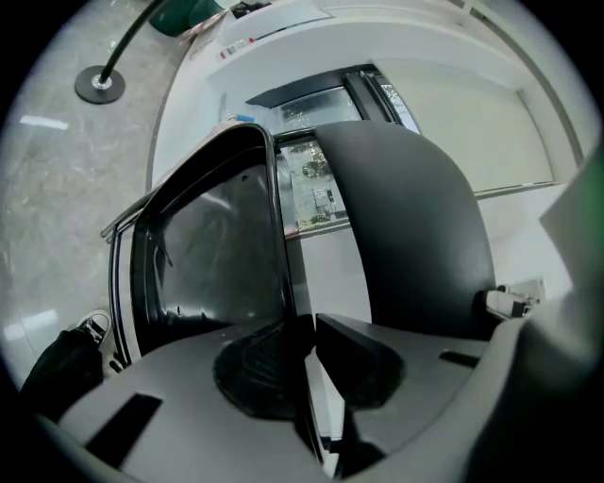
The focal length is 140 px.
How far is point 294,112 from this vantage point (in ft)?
2.07

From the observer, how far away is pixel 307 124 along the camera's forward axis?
2.066 ft

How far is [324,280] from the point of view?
31.1 cm

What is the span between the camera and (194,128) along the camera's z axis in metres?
0.36

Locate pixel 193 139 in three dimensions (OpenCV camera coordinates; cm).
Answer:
(-37.8, -36.0, 35.6)

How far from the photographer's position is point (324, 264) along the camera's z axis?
0.31 metres

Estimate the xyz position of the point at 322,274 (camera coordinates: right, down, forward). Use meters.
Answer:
(0.041, 0.070, 0.310)

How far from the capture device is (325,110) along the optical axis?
0.61 metres

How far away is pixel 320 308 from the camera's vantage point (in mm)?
318

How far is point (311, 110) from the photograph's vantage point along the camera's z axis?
0.62 meters

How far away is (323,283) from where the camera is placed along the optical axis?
0.31m
